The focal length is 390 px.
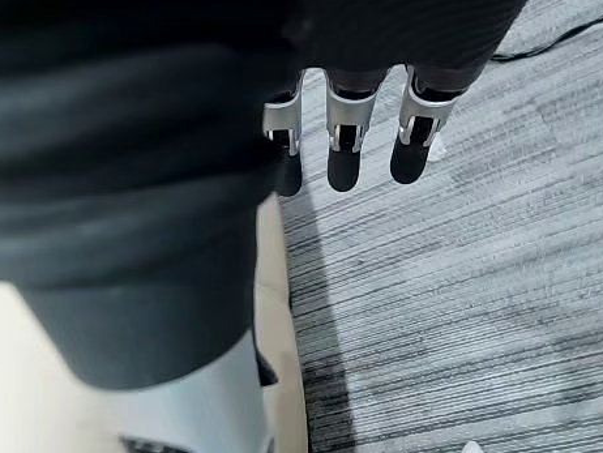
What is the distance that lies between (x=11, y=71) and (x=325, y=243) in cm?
65.5

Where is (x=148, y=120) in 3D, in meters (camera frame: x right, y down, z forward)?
(-0.018, -0.013, 0.048)

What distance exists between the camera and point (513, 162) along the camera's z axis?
56.4 cm

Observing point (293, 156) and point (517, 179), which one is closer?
point (293, 156)

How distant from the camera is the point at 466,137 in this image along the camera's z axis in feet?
2.00

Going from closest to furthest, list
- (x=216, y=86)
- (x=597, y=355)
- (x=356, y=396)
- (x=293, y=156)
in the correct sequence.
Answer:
(x=216, y=86)
(x=293, y=156)
(x=597, y=355)
(x=356, y=396)

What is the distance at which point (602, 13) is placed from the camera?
562 millimetres

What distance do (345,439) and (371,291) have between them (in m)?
0.22

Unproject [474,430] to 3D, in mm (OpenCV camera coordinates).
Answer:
(219, 259, 501)

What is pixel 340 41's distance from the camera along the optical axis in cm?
7.4

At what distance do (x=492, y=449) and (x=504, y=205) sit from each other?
317 millimetres

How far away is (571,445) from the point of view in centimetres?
45.0

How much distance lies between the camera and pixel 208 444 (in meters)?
0.07

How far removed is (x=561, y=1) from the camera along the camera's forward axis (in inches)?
23.56

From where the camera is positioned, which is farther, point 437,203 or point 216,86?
point 437,203

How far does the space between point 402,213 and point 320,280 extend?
17.8 cm

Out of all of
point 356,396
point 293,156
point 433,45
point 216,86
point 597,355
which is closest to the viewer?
point 216,86

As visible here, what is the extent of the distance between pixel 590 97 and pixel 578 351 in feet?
1.12

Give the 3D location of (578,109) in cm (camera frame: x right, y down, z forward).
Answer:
(38.6, -16.4, 53.8)

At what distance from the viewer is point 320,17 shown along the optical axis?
0.07 metres

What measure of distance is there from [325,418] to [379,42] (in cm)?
62.1

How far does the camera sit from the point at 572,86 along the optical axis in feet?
1.80

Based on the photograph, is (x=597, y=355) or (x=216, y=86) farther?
(x=597, y=355)
